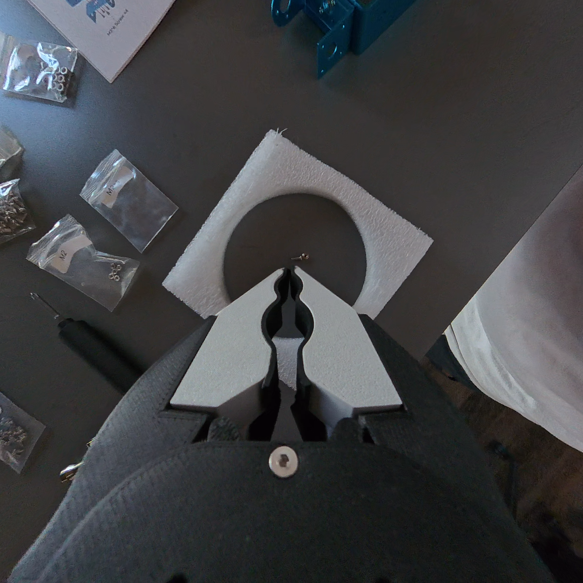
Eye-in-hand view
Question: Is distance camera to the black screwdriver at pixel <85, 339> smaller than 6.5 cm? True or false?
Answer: false

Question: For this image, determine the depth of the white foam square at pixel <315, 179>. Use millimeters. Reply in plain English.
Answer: Relative to the camera, the white foam square at pixel <315, 179> sits at a depth of 145 mm.

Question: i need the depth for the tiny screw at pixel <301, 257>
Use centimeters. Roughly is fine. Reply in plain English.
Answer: The z-distance from the camera to the tiny screw at pixel <301, 257> is 16 cm.

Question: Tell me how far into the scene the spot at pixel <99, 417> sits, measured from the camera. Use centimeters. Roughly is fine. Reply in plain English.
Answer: From the lens, the spot at pixel <99, 417> is about 17 cm away.

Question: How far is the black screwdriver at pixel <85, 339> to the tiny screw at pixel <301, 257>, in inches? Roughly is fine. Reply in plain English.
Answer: Straight-line distance, the black screwdriver at pixel <85, 339> to the tiny screw at pixel <301, 257>: 6 in.

